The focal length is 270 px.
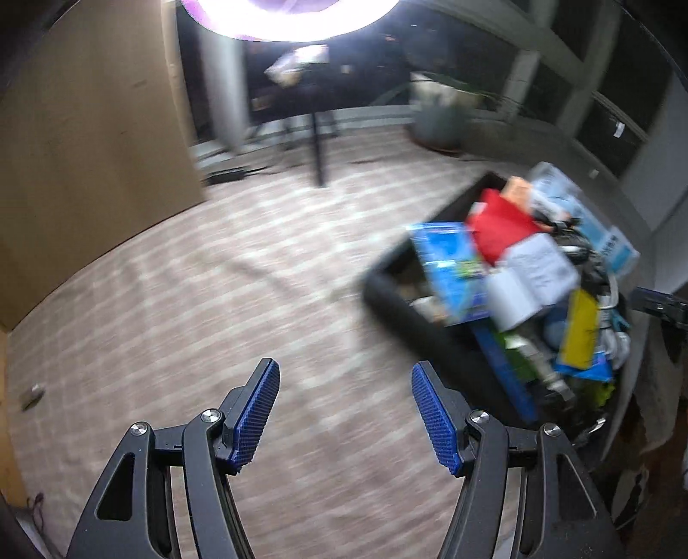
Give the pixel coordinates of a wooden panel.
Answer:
(86, 137)

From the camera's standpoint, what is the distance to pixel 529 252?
0.729 ft

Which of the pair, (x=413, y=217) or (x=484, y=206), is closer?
(x=484, y=206)

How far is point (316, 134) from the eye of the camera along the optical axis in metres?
0.37

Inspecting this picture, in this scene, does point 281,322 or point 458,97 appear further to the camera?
point 458,97

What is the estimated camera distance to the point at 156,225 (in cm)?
35.2

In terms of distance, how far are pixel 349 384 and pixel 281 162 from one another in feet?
1.29

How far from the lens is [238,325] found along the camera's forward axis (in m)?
0.28

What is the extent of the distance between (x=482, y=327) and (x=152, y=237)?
18.39 inches

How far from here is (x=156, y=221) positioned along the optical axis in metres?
0.35

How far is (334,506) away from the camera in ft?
0.63

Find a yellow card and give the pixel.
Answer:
(580,331)

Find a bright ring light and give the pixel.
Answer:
(288, 16)

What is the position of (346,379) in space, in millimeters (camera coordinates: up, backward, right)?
(-91, -260, 2)

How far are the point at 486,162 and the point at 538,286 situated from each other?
1.486 ft

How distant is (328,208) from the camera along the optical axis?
0.38m

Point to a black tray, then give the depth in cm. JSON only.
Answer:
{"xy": [389, 301], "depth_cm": 25.1}

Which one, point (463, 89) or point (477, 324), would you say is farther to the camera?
point (463, 89)

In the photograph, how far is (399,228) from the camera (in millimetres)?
367

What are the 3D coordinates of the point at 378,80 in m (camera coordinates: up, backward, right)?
(0.482, -0.466, 0.078)

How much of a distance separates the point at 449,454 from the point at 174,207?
46.5 centimetres

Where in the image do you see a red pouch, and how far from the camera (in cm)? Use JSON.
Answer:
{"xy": [501, 229], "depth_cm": 27.9}

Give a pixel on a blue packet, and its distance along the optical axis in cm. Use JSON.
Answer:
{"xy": [449, 268], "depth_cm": 24.9}
